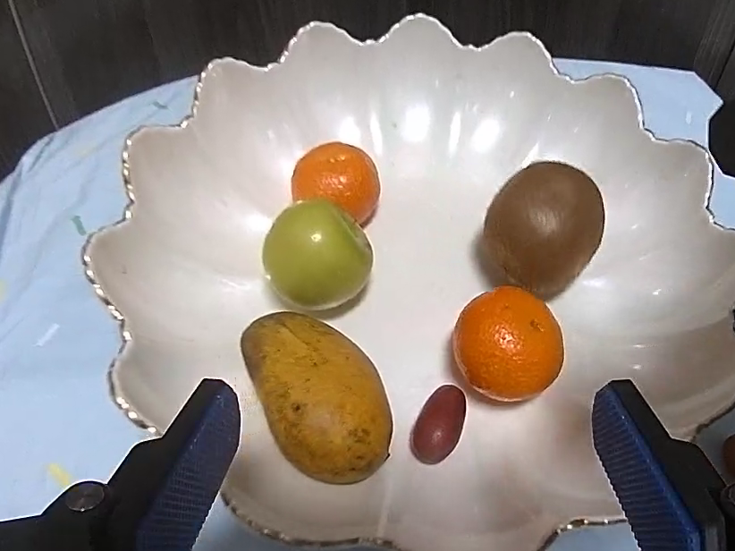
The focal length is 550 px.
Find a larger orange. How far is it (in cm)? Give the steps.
Location: (509, 343)
Edges: (478, 297), (537, 395)
Span in the image = √((537 - 478)² + (395 - 297)²) = 114 px
Actual span ≈ 4.6 cm
Depth = focal length · actual span / span in the image = 550 · 4.6 / 114 = 22.2 cm
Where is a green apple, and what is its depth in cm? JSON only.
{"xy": [317, 251], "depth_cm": 22.0}
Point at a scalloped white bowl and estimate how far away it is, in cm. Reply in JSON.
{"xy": [654, 206], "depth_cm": 26.5}
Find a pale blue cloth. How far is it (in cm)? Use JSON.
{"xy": [10, 366], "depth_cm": 21.2}
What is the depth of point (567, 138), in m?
0.300
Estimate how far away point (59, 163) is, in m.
0.300
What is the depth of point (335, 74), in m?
0.296
